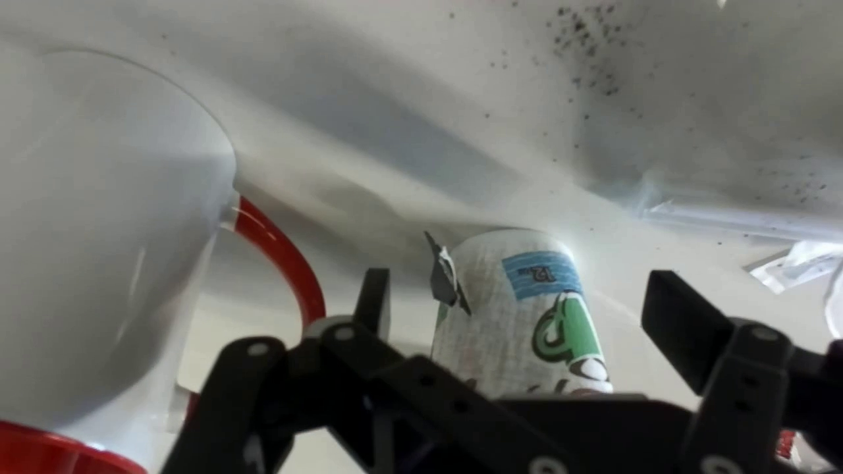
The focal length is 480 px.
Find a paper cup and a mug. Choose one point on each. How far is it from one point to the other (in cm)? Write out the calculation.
Paper cup: at (506, 323), depth ≈ 17.5 cm
Mug: at (112, 231), depth ≈ 12.0 cm
Offset in the image plane ≈ 11.2 cm
Depth offset = 17.5 - 12.0 = 5.5 cm
Distance = √(offset in the image plane² + depth offset²) = √(11.2² + 5.5²) = 12.5 cm
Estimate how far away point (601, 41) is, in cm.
13.5
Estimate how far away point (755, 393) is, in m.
0.087
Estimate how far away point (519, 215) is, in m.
0.198
